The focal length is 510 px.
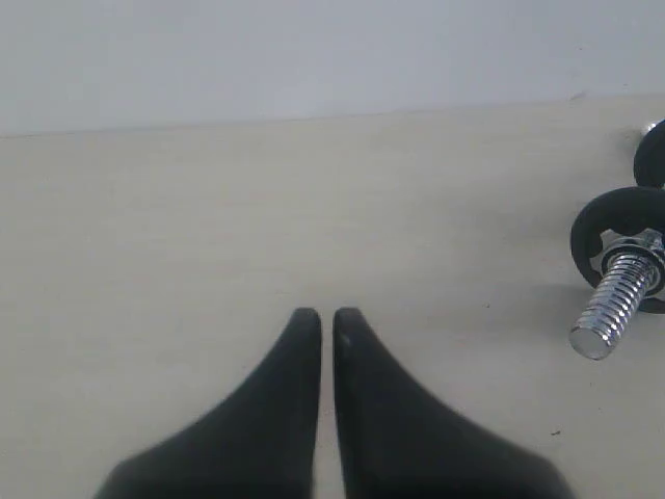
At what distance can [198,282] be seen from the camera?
39.6 cm

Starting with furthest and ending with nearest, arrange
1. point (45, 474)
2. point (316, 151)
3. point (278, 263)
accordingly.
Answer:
point (316, 151), point (278, 263), point (45, 474)

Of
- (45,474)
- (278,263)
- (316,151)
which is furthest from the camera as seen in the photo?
(316,151)

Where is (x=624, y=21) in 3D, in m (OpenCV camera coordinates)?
(0.352, -0.245, 0.617)

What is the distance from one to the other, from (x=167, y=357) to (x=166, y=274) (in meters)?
0.086

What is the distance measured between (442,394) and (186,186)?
0.332 meters

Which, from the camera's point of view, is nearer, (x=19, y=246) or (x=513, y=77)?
(x=19, y=246)

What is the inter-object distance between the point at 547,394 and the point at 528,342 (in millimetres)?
41

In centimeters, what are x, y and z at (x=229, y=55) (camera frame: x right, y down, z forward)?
(-12.0, -20.2, 60.7)

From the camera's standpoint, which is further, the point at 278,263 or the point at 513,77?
the point at 513,77

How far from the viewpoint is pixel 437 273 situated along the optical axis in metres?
0.396

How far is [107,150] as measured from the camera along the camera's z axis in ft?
1.950

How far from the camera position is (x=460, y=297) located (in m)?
0.373

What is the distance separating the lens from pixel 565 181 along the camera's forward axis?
0.506 metres

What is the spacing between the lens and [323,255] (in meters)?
0.420

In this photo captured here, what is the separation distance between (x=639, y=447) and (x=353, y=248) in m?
0.231

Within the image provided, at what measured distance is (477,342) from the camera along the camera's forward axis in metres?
0.338

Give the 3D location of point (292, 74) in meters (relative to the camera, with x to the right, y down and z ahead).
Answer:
(-0.046, -0.185, 0.622)

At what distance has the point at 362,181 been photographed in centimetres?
51.9

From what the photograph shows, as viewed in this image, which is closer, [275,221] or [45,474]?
[45,474]

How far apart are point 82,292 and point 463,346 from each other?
0.281m

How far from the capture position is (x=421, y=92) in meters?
0.645

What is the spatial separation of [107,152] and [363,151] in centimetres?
29.2
